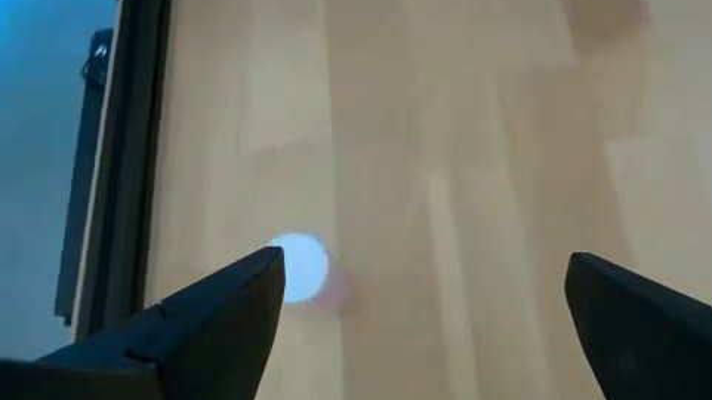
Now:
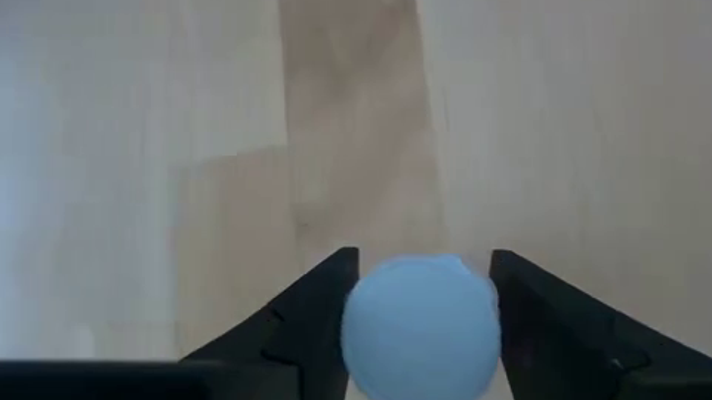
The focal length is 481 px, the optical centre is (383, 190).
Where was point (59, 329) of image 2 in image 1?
[415, 171]
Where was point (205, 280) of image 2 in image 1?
[532, 137]
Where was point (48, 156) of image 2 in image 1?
[393, 66]
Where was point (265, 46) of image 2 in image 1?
[556, 14]
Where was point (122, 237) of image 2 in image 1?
[463, 113]
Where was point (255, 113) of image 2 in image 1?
[554, 47]
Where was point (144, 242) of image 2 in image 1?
[481, 116]
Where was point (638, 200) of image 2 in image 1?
out of view
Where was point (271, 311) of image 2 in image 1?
on the gripper
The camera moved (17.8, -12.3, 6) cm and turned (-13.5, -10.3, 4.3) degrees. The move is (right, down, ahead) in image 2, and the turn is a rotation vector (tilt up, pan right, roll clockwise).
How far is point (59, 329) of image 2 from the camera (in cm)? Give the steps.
Same point in image 1: (415, 171)
Lens distortion: small
Without the rotation = (415, 171) rotated by (13.5, 10.3, -4.3) degrees = (501, 46)
Shift in x = 501 − 59 = 442 px
Pixels from centre = 501 − 383 = 118 px
Depth = (focal length × move right − pixels from centre × move ahead) ÷ shift = (481 × 17.8 − 118 × 6) ÷ 442 = (8561.8 − 708) ÷ 442 = 7853.8 ÷ 442 = 17.8 cm
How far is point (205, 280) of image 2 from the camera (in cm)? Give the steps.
Same point in image 1: (532, 137)
Lens distortion: small
Without the rotation = (532, 137) rotated by (13.5, 10.3, -4.3) degrees = (637, -9)
Shift in x = 637 − 205 = 432 px
Pixels from centre = 637 − 383 = 254 px
Depth = (focal length × move right − pixels from centre × move ahead) ÷ shift = (481 × 17.8 − 254 × 6) ÷ 432 = (8561.8 − 1524) ÷ 432 = 7037.8 ÷ 432 = 16.3 cm
